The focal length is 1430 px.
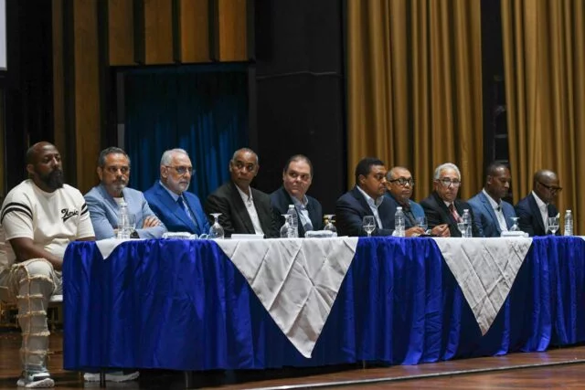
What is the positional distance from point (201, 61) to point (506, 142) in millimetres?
2611

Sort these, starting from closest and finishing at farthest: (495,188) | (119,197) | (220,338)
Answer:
(220,338) → (119,197) → (495,188)

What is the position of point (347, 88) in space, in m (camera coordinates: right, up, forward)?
(0.44, 0.85, 11.44)

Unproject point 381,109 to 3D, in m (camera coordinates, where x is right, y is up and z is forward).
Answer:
(0.72, 0.69, 11.51)

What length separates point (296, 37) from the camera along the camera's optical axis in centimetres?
1112

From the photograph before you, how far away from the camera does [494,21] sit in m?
12.0

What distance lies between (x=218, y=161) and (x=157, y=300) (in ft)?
19.1

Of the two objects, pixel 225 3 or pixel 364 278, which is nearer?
pixel 364 278

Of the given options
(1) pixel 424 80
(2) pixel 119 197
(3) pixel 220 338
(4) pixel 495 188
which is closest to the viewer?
(3) pixel 220 338

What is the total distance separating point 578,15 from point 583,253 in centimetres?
370

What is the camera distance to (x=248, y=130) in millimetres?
11822

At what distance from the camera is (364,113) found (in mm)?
11521

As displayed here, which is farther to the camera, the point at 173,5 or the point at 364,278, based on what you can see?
the point at 173,5

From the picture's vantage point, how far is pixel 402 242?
7.23 meters

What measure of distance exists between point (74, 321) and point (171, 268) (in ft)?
1.78

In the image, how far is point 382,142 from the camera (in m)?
11.5

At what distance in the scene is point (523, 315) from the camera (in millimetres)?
8082

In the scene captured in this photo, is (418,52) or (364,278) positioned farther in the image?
(418,52)

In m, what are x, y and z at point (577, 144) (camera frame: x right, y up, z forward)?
(2.34, 0.41, 11.78)

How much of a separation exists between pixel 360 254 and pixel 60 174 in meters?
1.50

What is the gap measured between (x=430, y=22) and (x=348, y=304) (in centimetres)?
516

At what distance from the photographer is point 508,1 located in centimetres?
1173

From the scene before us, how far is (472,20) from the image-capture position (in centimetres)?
1167
